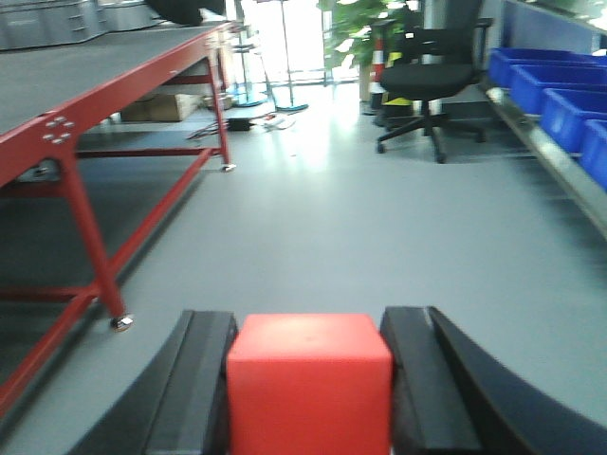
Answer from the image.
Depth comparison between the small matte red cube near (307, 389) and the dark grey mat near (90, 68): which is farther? The dark grey mat
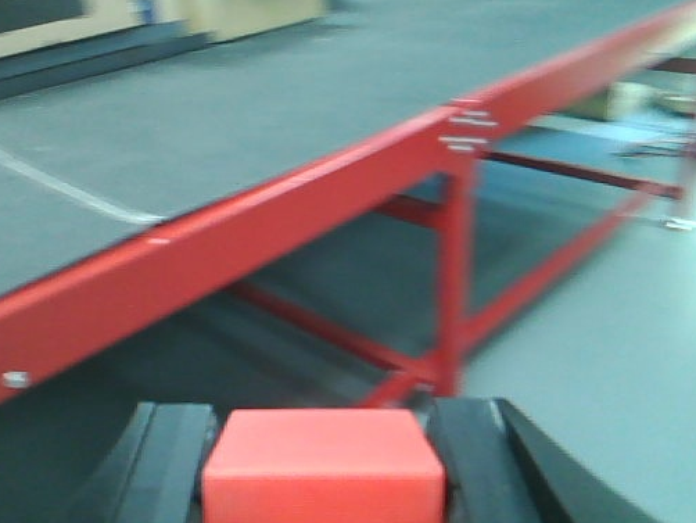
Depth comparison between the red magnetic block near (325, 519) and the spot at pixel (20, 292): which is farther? The spot at pixel (20, 292)
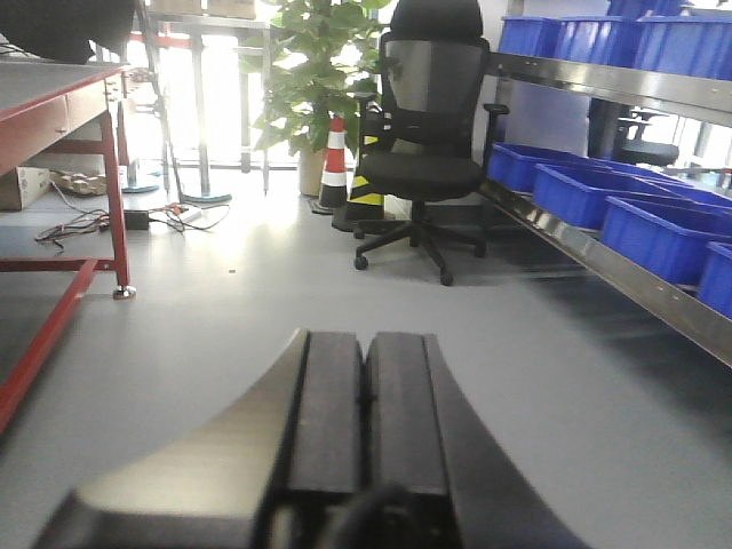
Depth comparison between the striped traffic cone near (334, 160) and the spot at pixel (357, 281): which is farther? The striped traffic cone near (334, 160)
